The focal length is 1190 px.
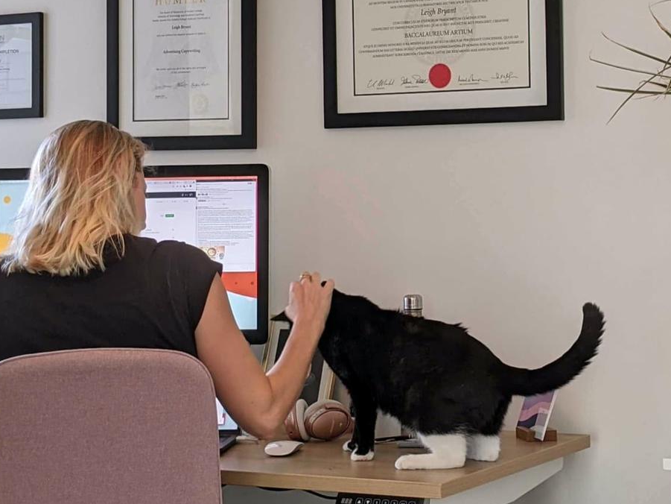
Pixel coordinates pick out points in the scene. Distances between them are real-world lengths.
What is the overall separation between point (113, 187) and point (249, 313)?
678 mm

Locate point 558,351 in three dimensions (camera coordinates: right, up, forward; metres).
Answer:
(0.47, -0.21, 2.48)

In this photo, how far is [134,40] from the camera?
2972 millimetres

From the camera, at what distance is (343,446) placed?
2361mm

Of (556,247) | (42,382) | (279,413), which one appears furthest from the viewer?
(556,247)

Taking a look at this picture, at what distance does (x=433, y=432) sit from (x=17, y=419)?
71 cm

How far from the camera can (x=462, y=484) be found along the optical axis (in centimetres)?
195

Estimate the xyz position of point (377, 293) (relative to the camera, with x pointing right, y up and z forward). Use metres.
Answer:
(0.09, -0.09, 2.69)

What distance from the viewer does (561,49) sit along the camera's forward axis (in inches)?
97.7

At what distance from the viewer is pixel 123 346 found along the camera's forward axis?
194cm

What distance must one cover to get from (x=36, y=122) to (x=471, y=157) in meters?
1.18

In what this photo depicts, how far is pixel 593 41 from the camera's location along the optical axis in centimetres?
246

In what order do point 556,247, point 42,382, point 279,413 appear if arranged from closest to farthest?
point 42,382
point 279,413
point 556,247

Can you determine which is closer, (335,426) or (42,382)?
(42,382)

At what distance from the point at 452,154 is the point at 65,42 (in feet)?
3.59

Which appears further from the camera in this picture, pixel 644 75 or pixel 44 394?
pixel 644 75

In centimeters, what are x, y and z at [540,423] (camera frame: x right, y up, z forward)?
(41, -34, 234)

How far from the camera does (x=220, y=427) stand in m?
2.52

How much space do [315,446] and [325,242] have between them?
22.1 inches

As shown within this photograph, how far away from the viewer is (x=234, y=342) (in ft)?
6.70

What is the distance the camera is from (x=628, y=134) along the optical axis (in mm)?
2416

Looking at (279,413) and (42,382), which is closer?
(42,382)

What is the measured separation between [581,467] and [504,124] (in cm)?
75
